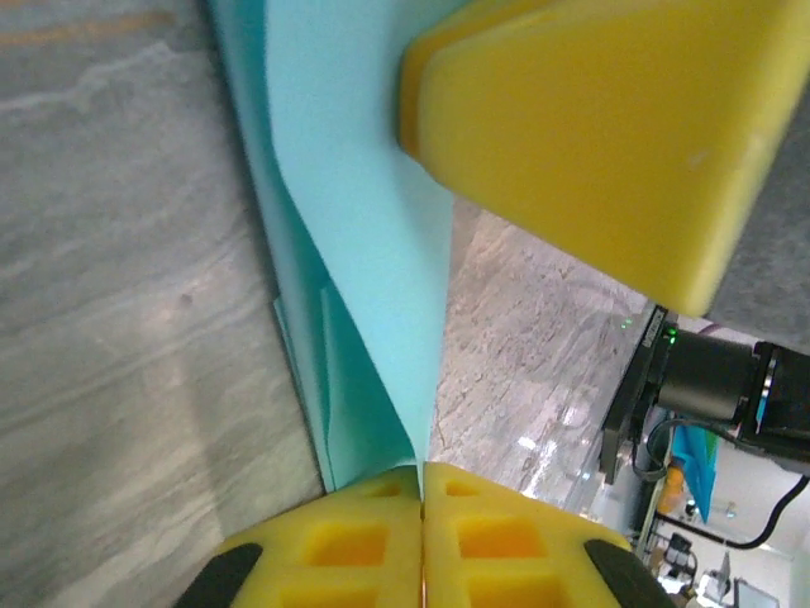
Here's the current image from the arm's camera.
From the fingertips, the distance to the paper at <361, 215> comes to 54 millimeters.
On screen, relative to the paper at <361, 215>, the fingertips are lower.
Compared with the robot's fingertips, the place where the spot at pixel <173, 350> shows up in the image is higher.
